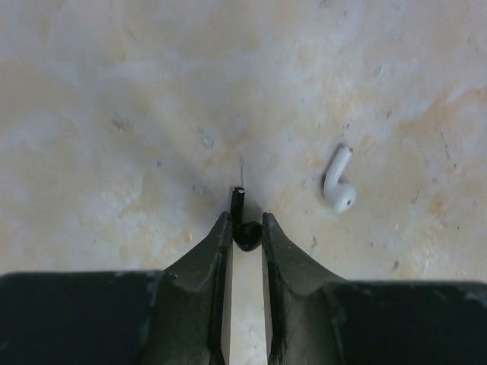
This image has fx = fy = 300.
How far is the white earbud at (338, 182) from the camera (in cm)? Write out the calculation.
Physical span ≈ 3.0 cm
Edge pixels: (336, 151), (341, 212)
Span in pixels = √((341 - 336)² + (212 - 151)²) = 61 px
Depth = focal length × physical span / span in pixels = 300 × 3.0 / 61 = 14.8 cm
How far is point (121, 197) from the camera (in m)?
0.143
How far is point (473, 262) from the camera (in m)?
0.179
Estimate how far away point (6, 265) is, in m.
0.148
